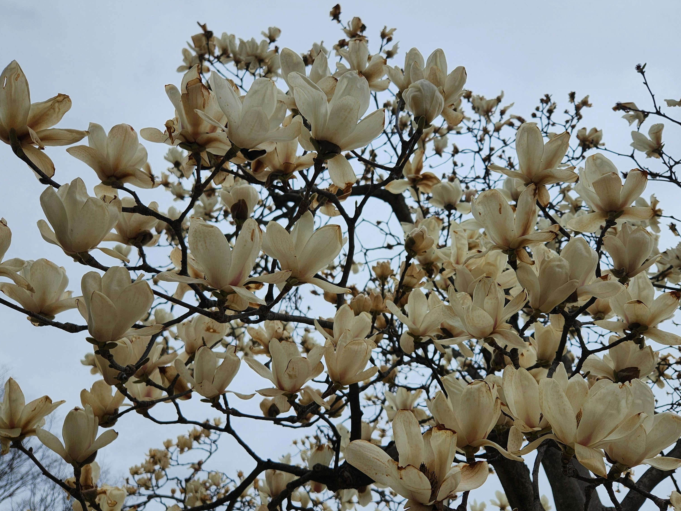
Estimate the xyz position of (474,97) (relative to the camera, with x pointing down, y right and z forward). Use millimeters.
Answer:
(-997, 850, 3071)

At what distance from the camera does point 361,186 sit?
294cm

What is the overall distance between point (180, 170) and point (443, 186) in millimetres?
1602

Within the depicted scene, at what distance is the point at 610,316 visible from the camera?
93cm

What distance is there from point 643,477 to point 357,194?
1.99 m

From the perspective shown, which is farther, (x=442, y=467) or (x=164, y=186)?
(x=164, y=186)

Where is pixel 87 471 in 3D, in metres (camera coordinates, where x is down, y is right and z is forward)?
(0.42, -0.49, 0.99)

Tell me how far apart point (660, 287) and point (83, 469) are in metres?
1.97

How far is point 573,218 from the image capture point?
1039 mm

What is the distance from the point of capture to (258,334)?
107 centimetres

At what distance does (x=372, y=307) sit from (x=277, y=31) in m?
1.98

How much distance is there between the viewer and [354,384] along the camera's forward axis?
971 mm

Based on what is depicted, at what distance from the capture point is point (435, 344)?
2.64 ft

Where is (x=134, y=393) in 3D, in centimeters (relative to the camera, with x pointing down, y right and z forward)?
(29, -43, 105)

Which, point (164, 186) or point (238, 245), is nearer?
point (238, 245)

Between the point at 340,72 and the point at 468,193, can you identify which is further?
the point at 468,193

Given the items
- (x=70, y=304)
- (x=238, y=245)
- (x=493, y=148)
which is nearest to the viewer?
(x=238, y=245)

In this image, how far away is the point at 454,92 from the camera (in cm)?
107

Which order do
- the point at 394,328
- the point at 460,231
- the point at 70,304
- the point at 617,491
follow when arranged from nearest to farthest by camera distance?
the point at 70,304
the point at 460,231
the point at 394,328
the point at 617,491

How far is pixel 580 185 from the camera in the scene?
923 millimetres

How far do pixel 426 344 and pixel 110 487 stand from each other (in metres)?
0.82

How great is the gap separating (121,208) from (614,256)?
0.88 m

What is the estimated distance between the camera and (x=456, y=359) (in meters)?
2.70
